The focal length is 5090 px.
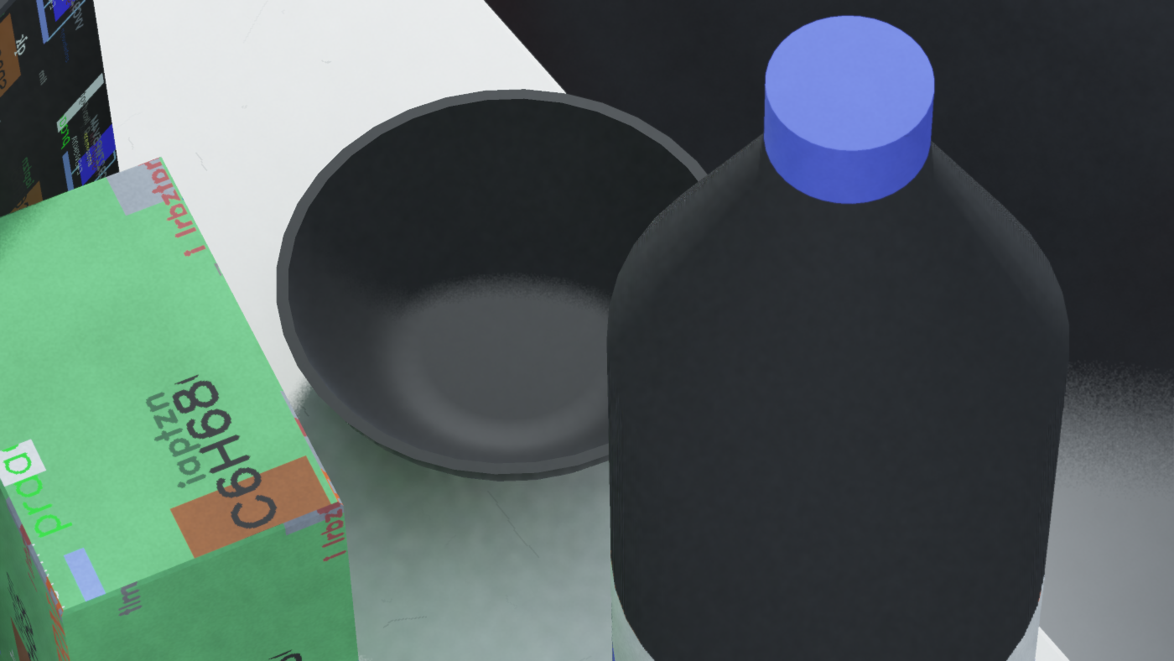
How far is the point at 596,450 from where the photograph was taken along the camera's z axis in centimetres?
119.2

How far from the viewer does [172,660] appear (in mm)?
1031

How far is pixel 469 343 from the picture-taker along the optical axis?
4.080 feet

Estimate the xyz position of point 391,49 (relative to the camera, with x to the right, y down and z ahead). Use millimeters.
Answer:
(-50, -72, 1300)

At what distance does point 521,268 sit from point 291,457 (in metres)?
0.24

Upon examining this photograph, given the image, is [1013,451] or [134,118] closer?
[1013,451]

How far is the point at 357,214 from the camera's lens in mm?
1247

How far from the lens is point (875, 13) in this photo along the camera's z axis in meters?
2.30

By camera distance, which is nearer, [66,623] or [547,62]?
[66,623]

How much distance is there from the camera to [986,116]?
226.5 cm

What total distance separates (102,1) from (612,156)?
0.15 metres

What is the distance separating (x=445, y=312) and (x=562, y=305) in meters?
0.03

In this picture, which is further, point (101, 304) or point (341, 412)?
point (341, 412)

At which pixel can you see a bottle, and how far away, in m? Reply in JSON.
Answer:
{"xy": [834, 388], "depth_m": 0.928}

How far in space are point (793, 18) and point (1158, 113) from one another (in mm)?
170

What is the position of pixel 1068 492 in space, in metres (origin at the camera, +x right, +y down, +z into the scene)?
(0.204, 0.069, 2.152)

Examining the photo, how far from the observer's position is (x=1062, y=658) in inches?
47.08

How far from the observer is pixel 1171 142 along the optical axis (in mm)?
2255
